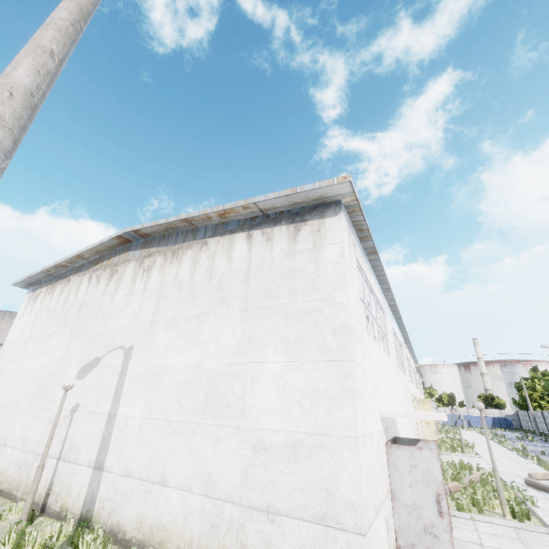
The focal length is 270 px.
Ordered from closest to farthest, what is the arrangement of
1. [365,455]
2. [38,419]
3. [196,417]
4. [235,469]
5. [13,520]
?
[365,455] → [235,469] → [196,417] → [13,520] → [38,419]

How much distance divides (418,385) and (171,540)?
3227 cm

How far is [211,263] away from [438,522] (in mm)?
8454

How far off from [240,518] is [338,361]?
3.52m

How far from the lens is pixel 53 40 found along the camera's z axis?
2951 mm

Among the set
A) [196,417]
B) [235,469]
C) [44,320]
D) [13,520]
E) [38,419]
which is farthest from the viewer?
[44,320]

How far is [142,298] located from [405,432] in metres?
11.9

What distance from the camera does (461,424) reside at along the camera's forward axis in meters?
56.4

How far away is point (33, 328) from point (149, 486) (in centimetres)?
1013

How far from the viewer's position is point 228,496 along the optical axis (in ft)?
18.1

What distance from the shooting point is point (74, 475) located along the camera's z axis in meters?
7.69

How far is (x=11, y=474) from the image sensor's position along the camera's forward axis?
899 centimetres

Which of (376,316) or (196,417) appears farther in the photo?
(376,316)

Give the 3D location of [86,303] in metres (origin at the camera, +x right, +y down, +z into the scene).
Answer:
(-7.57, 1.16, 11.04)

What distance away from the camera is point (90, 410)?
8.43m

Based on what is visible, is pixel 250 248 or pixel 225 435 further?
pixel 250 248

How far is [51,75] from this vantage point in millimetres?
2885

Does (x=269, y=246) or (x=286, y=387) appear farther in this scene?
(x=269, y=246)

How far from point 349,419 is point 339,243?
12.4 ft

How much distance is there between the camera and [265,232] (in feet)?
26.0

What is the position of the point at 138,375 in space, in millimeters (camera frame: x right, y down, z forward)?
(-3990, 2958, 8055)

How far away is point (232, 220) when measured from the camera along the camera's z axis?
882 centimetres

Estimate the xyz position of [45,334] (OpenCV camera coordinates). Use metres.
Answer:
(-9.62, 2.55, 11.55)
